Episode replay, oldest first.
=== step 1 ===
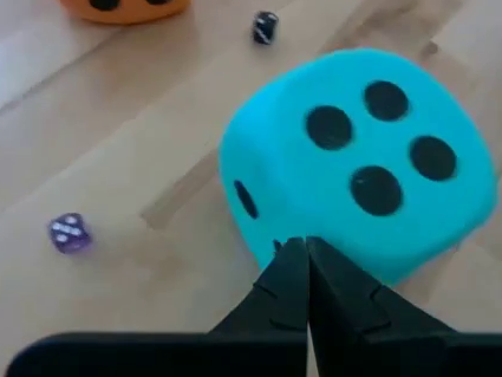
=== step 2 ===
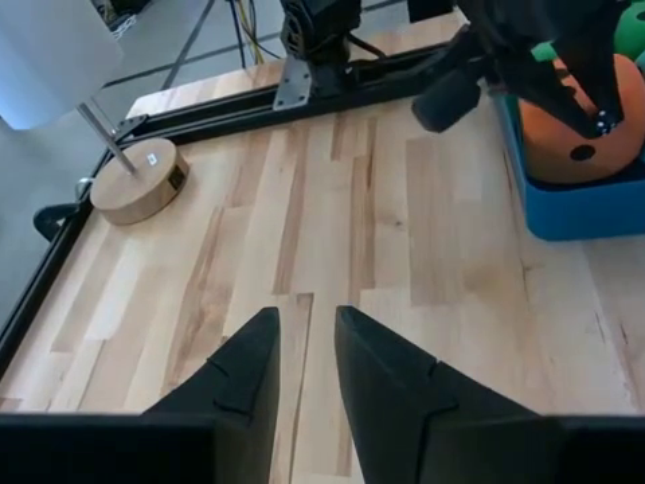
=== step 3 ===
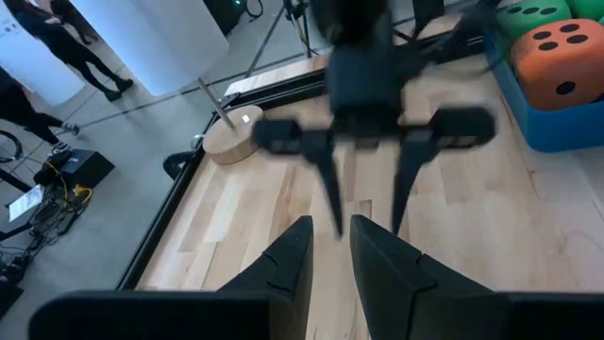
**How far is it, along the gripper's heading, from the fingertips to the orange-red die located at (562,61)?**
About 9.9 inches, forward only.

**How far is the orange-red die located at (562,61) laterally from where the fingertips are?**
Should be 10.5 inches to the right.

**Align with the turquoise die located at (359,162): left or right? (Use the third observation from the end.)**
Easy: right.

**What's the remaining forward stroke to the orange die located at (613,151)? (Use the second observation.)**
Around 9.9 inches to go.

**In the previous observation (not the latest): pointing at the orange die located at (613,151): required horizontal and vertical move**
About 10.3 inches to the right and 0.4 inches up.

